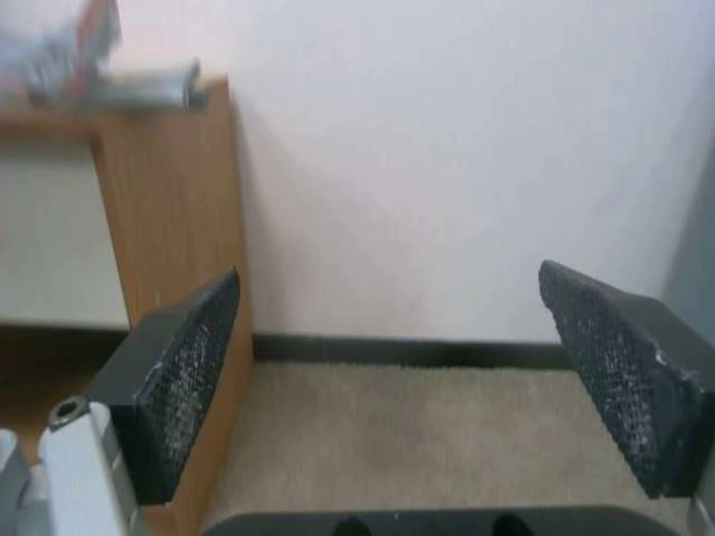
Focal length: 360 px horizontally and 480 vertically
range to the surface at x=418, y=324: 78.0 cm
range to the surface at x=126, y=198: 35.2 cm
range to the surface at x=397, y=302: 76.2 cm
range to the surface at x=319, y=117: 63.3 cm
range to the surface at x=132, y=224: 36.2 cm
range to the surface at x=515, y=228: 70.0 cm
3D dist the surface at x=515, y=228 to the surface at x=319, y=117: 40.4 cm
distance camera to the surface at x=223, y=104: 58.4 cm
